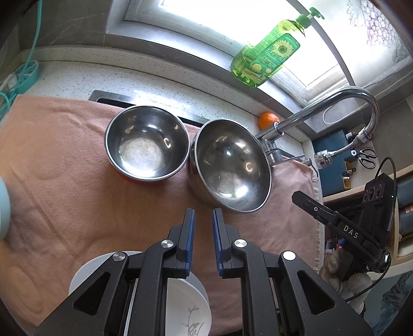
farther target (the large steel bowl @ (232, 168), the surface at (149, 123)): the large steel bowl @ (232, 168)
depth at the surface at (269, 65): 27 centimeters
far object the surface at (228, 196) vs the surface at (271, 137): the surface at (271, 137)
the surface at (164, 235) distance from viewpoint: 20 centimeters
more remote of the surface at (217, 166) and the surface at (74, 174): the surface at (217, 166)
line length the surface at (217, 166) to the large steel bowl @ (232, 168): 3 centimeters
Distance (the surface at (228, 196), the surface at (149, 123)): 16 centimeters
